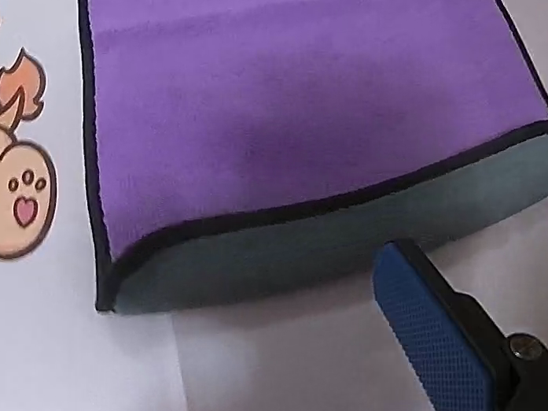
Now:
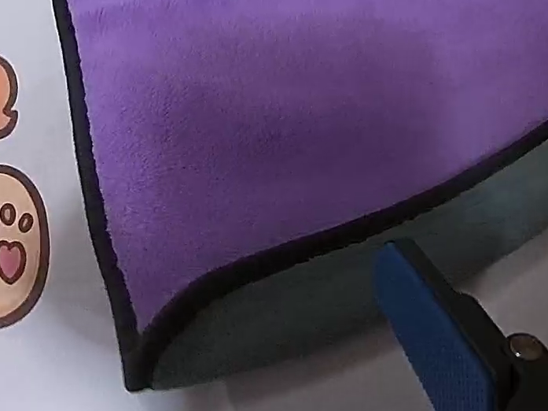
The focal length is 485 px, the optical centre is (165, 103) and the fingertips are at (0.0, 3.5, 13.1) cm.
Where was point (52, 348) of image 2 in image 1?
[47, 277]
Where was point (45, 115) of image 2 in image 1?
[65, 106]
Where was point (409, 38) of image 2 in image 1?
[360, 70]
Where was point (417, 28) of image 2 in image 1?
[370, 63]
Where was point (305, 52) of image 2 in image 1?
[270, 74]
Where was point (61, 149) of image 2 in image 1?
[73, 132]
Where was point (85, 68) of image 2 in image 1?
[97, 74]
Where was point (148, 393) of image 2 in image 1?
[112, 315]
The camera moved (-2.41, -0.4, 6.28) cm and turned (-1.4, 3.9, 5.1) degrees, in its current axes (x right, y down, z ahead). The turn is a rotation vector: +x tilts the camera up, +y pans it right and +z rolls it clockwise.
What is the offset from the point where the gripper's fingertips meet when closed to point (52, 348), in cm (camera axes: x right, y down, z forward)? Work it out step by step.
In image 1: (47, 277)
Lens distortion: too large to triangulate
Depth ≈ 16.2 cm
Right of the camera ≈ -4.3 cm
Down from the camera ≈ 9.2 cm
Offset = (right, down, depth) - fingertips = (-4.3, 9.2, 16.2) - (0.0, 3.5, 13.1) = (-4.3, 5.7, 3.1) cm
Between the fingers? no
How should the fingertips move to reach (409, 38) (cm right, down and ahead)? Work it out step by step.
In image 1: (360, 70)
Lens distortion: too large to triangulate
Depth ≈ 20.9 cm
Right of the camera ≈ 11.6 cm
Down from the camera ≈ -3.1 cm
Offset = (right, down, depth) - fingertips = (11.6, -3.1, 20.9) - (0.0, 3.5, 13.1) = (11.6, -6.6, 7.8) cm
Between the fingers? no
